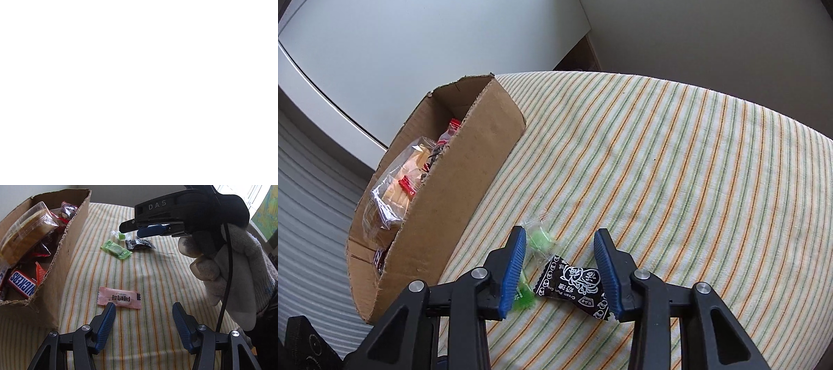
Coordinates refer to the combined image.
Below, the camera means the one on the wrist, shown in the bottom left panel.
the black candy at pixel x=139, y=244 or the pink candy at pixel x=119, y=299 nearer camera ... the pink candy
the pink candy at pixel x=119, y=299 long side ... 0.05 meters
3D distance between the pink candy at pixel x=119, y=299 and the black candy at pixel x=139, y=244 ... 0.11 meters
